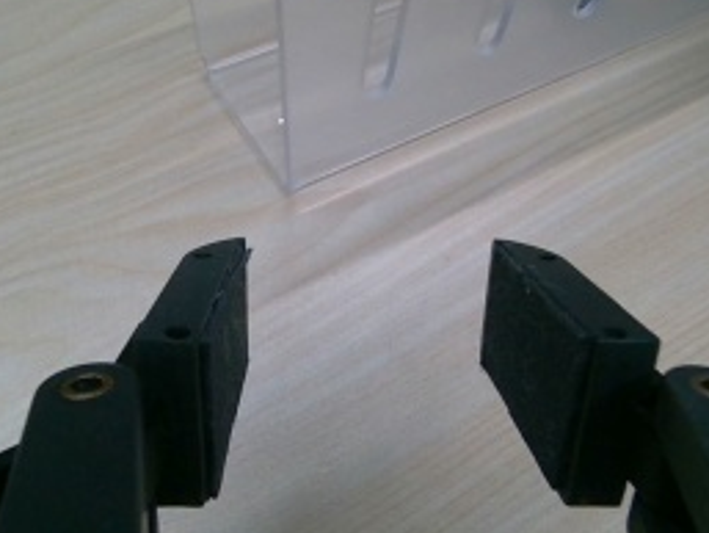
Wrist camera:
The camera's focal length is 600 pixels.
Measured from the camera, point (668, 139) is 20.6 cm away.
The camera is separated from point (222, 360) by 8.6 cm.
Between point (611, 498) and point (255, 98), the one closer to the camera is point (611, 498).
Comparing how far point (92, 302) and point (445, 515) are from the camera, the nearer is point (445, 515).
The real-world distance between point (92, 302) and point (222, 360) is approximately 9.0 cm.
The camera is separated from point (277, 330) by 15.9 cm.
